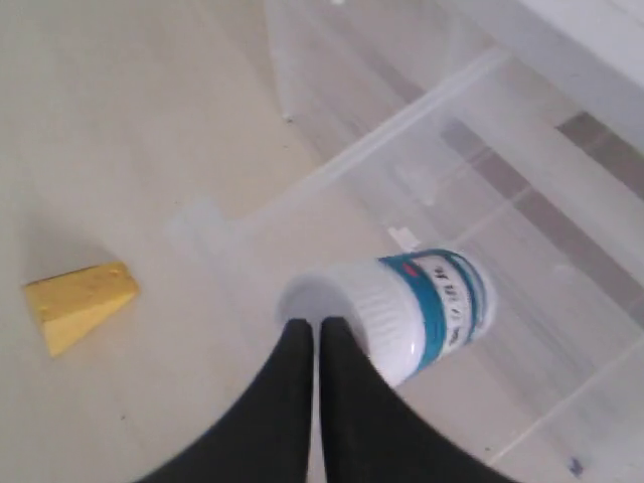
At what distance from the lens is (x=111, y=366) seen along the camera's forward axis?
1.131 ft

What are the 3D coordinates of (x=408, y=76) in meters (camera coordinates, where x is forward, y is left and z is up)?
(0.241, -0.042, 0.070)

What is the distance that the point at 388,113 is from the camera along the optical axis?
0.917 ft

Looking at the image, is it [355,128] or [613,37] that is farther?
[355,128]

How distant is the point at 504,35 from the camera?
0.529 feet

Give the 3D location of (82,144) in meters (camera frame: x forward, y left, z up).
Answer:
(0.451, 0.215, 0.070)

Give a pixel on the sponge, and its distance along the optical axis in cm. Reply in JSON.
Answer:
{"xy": [82, 303], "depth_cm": 33.7}

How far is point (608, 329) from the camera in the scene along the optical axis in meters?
0.236

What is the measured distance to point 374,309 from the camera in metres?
0.126

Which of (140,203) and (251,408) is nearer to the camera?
(251,408)

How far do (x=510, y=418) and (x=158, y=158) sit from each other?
339 millimetres

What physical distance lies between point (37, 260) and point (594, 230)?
383mm

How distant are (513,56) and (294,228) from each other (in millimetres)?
243

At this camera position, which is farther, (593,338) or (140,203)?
(140,203)

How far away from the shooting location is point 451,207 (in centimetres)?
27.3

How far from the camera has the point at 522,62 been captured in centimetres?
17.5

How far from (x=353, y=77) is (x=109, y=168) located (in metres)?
0.251

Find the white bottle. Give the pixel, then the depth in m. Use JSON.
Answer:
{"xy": [423, 307], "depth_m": 0.137}

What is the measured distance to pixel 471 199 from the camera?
0.250 m
